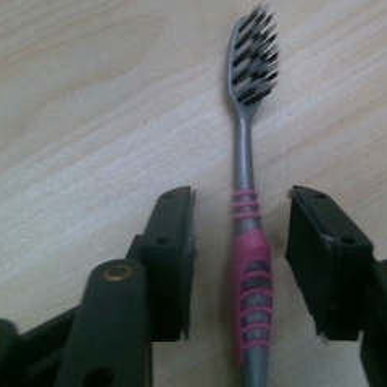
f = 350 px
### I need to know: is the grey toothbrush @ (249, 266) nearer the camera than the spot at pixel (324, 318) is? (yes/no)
no

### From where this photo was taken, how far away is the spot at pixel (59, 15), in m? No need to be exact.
Roughly 0.12 meters from the viewpoint.

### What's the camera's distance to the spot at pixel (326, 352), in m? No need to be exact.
It's roughly 0.11 meters from the lens.

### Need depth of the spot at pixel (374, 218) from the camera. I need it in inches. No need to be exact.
That's 5 inches.

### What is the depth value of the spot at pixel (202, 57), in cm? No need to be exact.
Maybe 12 centimeters.

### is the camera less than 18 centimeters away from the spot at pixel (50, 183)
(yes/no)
yes

